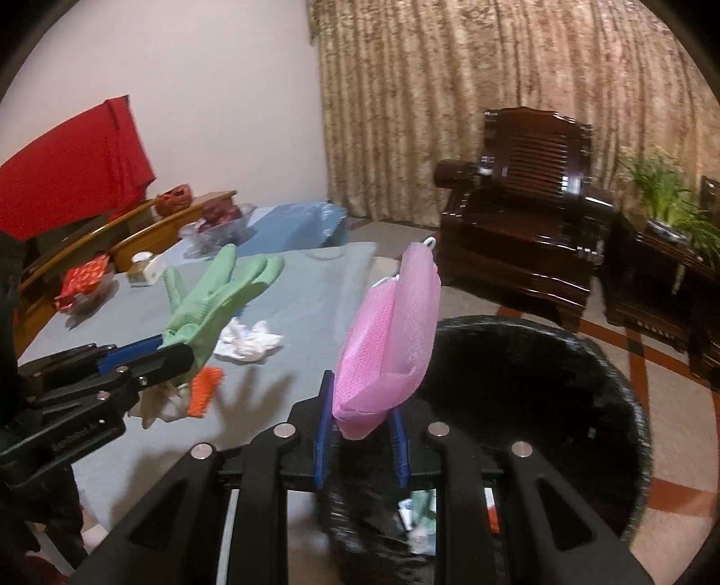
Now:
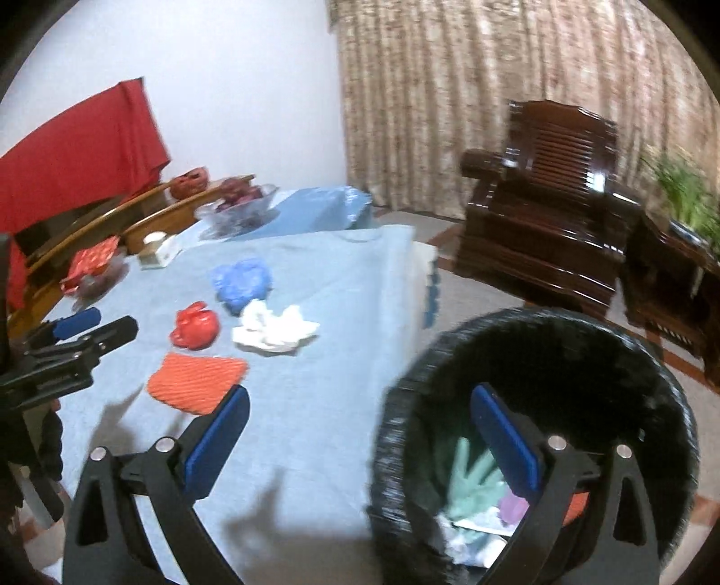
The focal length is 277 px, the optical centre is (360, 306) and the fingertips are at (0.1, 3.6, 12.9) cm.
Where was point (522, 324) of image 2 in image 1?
[462, 332]
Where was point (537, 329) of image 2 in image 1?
[479, 336]
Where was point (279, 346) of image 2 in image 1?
[249, 356]
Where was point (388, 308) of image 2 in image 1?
[342, 321]
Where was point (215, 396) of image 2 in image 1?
[198, 401]
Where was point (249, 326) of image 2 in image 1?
[225, 339]
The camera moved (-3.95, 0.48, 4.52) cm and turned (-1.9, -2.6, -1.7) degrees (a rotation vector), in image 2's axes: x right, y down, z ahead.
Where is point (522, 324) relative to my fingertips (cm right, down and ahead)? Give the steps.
Match in image 1: (462, 332)
Lens distortion: too large to triangulate
Estimated depth: about 26.2 cm
Right of the camera: about 17.5 cm
Down from the camera: about 1.9 cm
Offset = (right, down, depth) - fingertips = (17.5, 1.9, 26.2) - (0.1, 3.6, 12.9) = (17.4, -1.7, 13.3) cm
Between the fingers? no
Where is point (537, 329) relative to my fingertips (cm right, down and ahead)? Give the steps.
Match in image 1: (479, 336)
Lens distortion: too large to triangulate
Estimated depth: about 26.1 cm
Right of the camera: about 19.7 cm
Down from the camera: about 2.5 cm
Offset = (right, down, depth) - fingertips = (19.7, 2.5, 26.1) - (0.1, 3.6, 12.9) = (19.6, -1.1, 13.2) cm
Between the fingers? no
